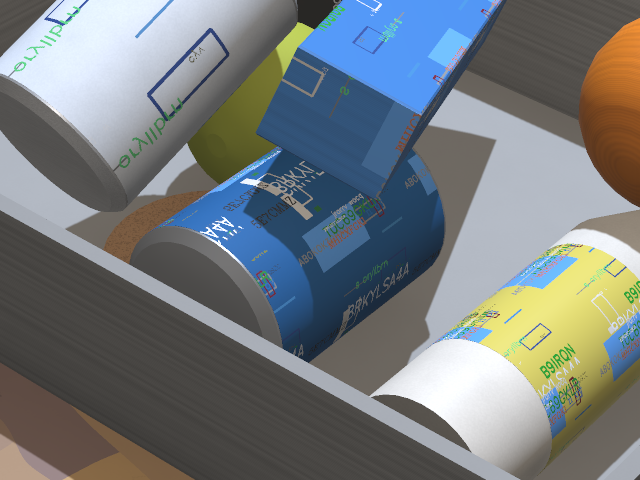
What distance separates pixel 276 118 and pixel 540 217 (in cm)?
19.1

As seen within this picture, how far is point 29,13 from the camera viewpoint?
0.975m

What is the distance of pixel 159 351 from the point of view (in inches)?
29.81

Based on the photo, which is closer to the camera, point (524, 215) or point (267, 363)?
point (267, 363)

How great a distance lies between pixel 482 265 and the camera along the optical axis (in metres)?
0.886

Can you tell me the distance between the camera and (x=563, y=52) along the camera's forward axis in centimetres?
96.5

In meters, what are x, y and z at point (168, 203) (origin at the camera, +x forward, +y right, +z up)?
(0.903, -0.064, 0.015)

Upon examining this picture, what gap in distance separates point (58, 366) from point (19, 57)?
0.116 metres

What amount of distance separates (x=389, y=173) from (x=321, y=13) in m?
0.198

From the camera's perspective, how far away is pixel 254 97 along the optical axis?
860 mm

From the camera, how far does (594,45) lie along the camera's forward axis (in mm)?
951

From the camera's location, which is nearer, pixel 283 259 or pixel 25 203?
pixel 283 259

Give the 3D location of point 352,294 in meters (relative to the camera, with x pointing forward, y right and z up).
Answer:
(0.792, 0.012, -0.020)

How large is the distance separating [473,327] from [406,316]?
97 millimetres

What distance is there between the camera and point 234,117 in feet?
2.834

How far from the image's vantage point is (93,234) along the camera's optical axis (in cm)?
89.0

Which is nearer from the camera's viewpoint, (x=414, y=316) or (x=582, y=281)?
(x=582, y=281)
